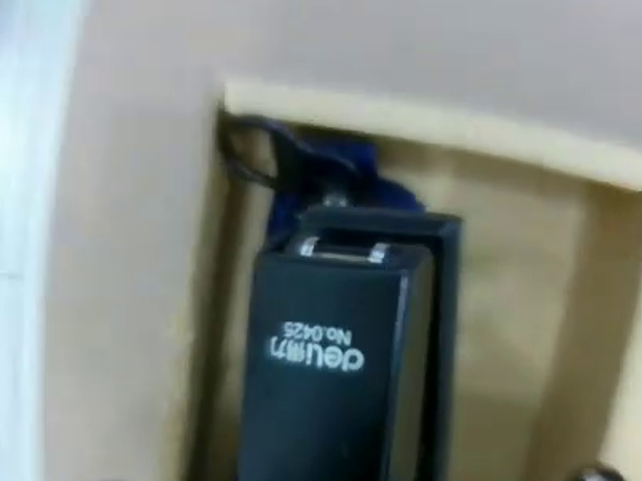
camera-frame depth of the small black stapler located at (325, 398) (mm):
88
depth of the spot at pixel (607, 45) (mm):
288
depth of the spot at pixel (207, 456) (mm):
298
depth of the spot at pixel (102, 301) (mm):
316
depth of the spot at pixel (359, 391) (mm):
86
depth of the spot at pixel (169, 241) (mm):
312
